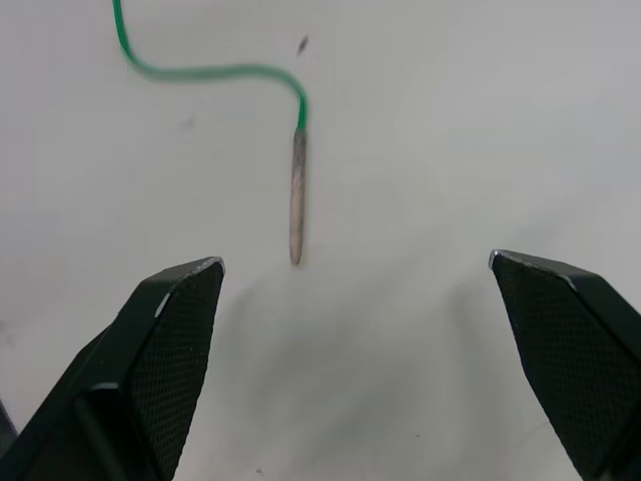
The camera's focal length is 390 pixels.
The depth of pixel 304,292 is 13 cm.
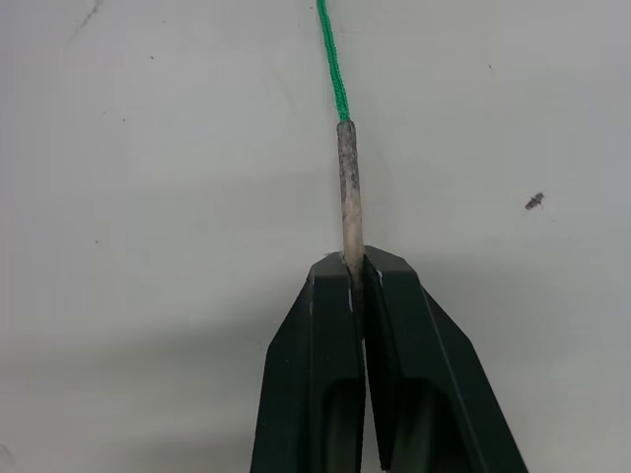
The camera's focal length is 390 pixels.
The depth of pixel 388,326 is 7 cm.
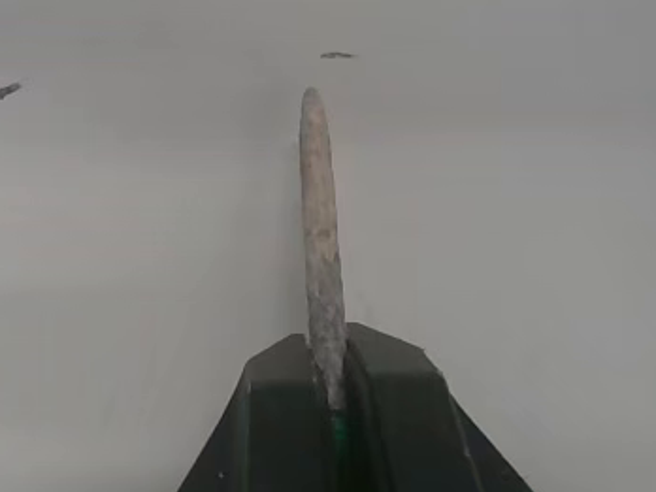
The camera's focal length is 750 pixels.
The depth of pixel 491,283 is 11 cm.
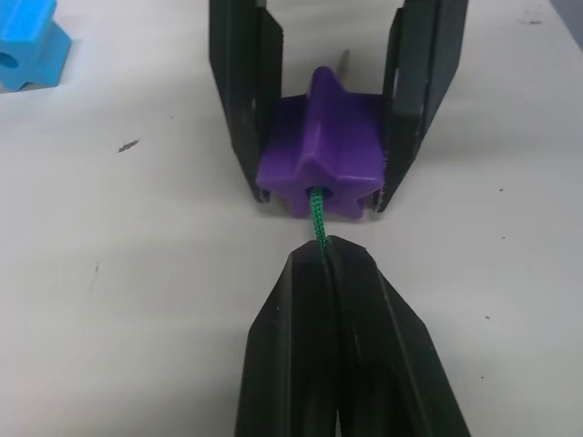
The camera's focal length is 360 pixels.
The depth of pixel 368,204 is 11 cm.
